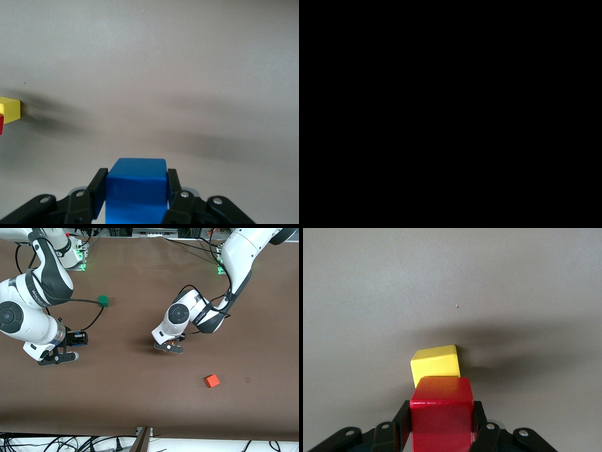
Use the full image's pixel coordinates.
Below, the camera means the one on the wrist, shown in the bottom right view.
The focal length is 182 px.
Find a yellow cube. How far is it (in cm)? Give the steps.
Position in the image: (436, 363)
Opposite edges: (411, 369), (458, 360)
Span in the image = sqrt((458 - 411)**2 + (369 - 360)**2) = 48 px
Real span ~ 5.0 cm
Distance = focal length * real span / span in the image = 182 * 5.0 / 48 = 19.0 cm
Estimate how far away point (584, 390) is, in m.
0.254
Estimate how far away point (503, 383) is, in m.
0.247
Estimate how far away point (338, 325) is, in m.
0.223
